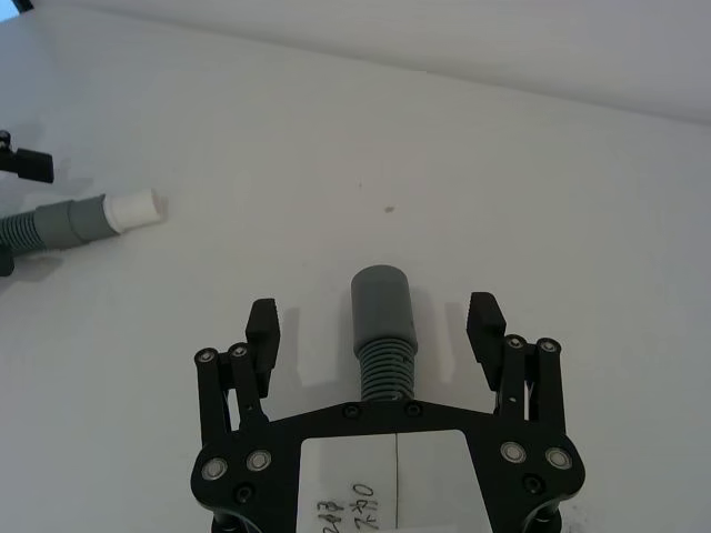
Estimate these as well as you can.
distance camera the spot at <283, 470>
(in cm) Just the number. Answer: 10
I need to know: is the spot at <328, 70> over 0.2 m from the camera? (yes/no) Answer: Yes.
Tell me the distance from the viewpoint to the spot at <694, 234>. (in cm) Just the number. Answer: 23
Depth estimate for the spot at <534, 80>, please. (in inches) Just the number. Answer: 14
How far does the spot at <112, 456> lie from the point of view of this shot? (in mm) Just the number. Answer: 191
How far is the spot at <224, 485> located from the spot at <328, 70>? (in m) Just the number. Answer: 0.35
